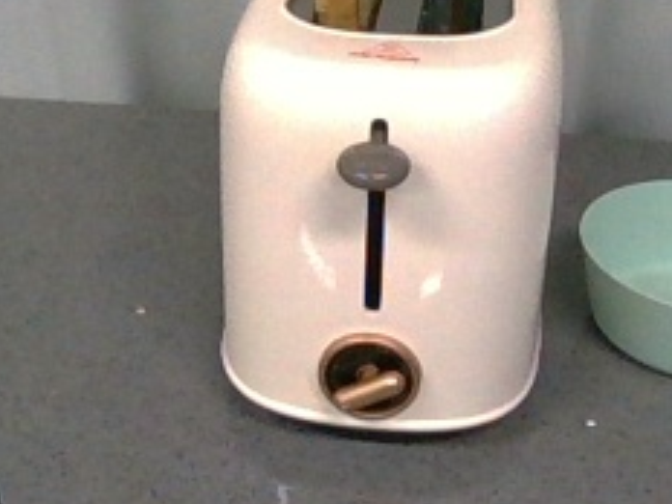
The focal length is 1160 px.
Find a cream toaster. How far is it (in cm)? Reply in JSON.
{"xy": [389, 154], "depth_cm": 38.3}
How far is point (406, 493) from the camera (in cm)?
45.3
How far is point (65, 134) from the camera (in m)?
0.735
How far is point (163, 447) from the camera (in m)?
0.474
